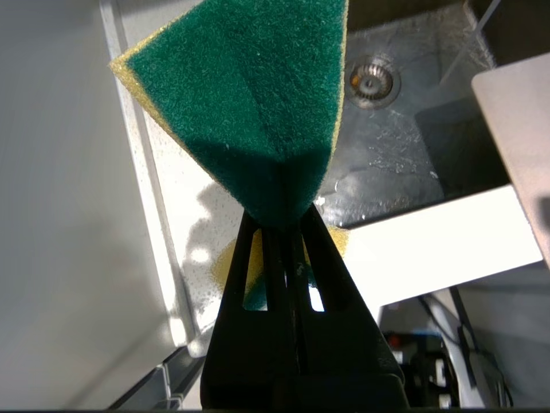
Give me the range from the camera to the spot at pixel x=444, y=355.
About 113.2 cm.
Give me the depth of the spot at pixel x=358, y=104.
About 75.8 cm.
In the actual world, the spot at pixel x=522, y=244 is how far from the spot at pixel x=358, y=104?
About 39.6 cm.
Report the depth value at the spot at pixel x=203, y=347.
About 45.7 cm.
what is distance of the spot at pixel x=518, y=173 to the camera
About 50.5 cm.
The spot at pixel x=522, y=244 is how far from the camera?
About 48.9 cm.
